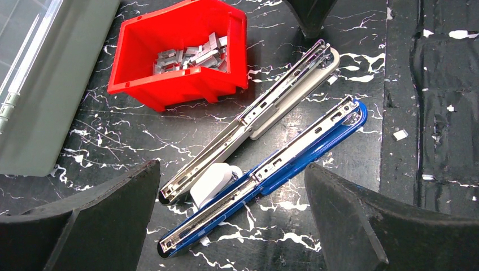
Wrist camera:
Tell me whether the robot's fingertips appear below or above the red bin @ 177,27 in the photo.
below
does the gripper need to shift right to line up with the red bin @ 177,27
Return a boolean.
false
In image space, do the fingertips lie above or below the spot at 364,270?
above
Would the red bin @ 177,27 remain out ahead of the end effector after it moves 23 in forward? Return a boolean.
false
